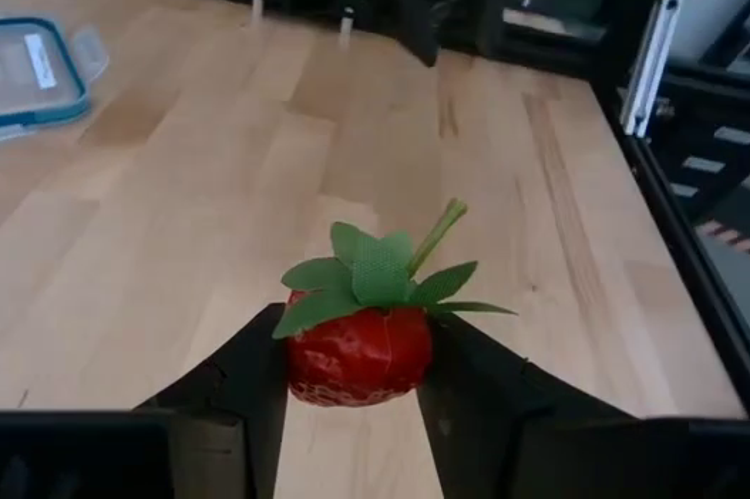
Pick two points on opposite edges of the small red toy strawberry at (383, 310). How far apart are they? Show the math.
Actual size ≈ 3.6 cm
Endpoints: (346, 223), (415, 385)
Apparent size = √((415 - 346)² + (385 - 223)²) = 176 px
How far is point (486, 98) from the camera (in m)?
0.481
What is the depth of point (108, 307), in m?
0.257
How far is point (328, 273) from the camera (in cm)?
9.5
